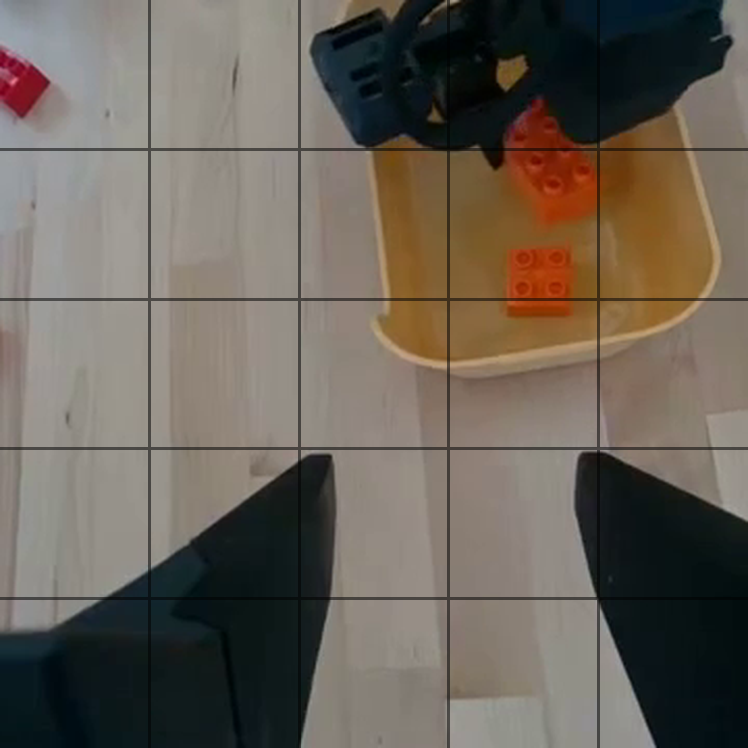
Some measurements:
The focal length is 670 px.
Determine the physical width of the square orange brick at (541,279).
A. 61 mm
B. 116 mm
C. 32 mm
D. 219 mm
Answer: C.
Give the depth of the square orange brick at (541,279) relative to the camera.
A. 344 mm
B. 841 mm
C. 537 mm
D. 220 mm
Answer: A.
